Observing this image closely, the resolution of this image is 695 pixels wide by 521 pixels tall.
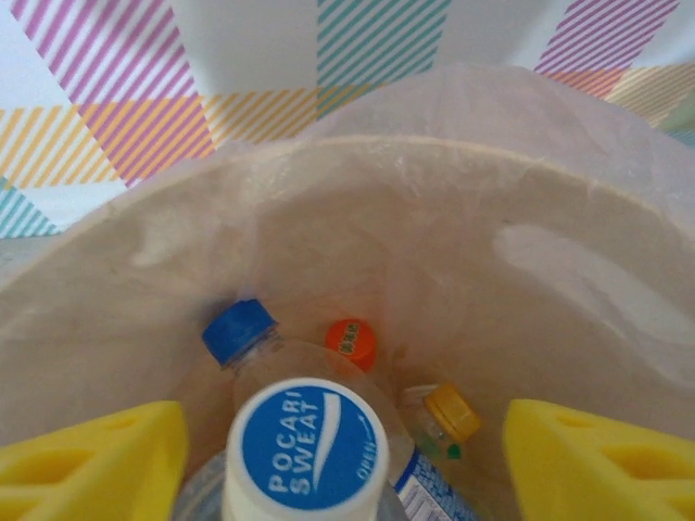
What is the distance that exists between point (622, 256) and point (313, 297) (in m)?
0.134

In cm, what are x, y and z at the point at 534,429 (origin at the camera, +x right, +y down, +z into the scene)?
(3.7, 3.2, 8.0)

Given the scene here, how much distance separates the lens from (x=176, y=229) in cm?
13.1

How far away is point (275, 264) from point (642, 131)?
0.134 meters

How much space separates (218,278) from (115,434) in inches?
3.75

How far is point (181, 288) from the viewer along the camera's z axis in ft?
0.515

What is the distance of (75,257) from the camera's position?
0.115 metres

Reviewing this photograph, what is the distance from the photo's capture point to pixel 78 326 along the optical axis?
130 mm

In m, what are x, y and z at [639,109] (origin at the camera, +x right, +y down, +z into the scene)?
(0.284, -0.146, 0.402)

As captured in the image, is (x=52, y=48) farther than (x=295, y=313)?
Yes

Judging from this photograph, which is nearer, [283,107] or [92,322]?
[92,322]

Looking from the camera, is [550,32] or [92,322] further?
[550,32]

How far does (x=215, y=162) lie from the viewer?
0.123m

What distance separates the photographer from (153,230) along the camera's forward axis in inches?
4.98

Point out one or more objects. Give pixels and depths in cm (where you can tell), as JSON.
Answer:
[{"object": "blue-and-white capped bottle", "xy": [307, 450]}, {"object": "blue-capped bottle", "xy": [239, 329], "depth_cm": 18.2}]

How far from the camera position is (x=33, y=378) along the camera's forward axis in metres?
0.125

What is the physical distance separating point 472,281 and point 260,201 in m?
0.102

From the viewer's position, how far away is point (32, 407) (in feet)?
0.422
